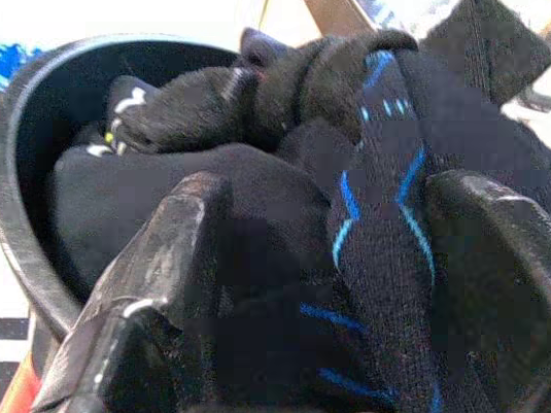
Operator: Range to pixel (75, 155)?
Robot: 6.7 inches
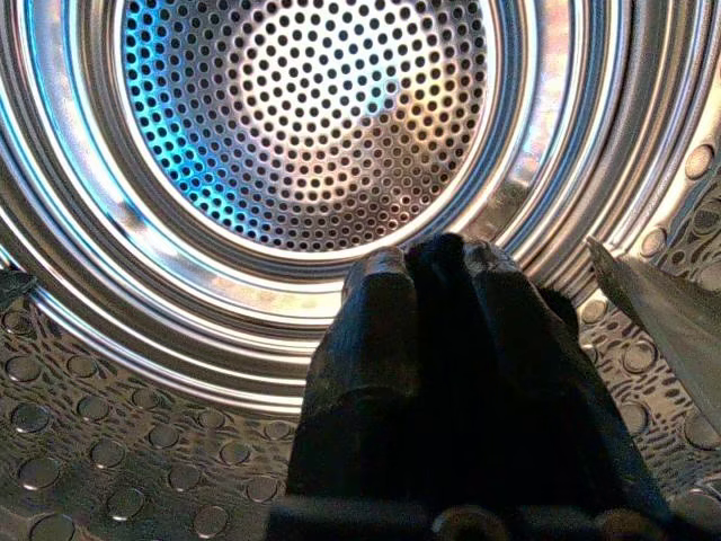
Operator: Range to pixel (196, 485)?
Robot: 13.8 inches
